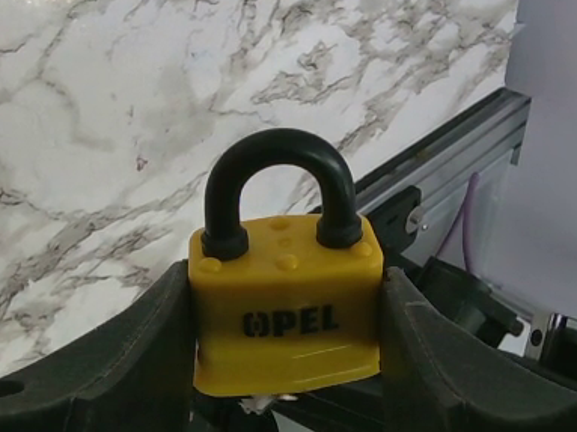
| the yellow padlock width, estimated | 43 mm |
| distant one of the yellow padlock, the table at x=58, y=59 | the table |
